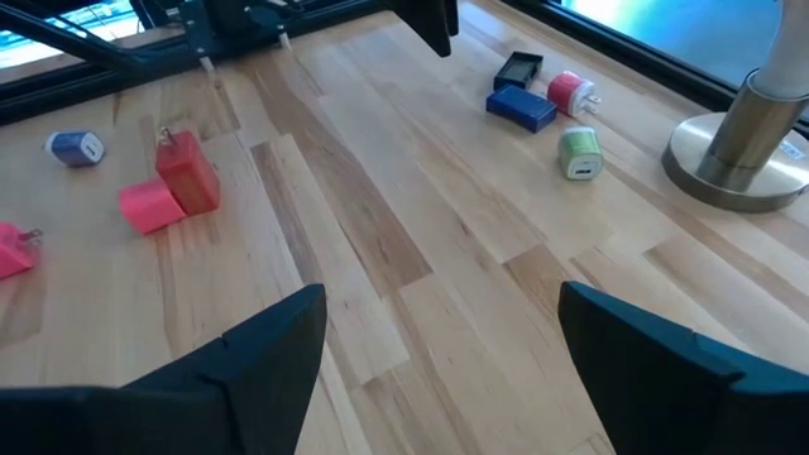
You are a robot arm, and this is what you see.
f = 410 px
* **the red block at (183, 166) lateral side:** left
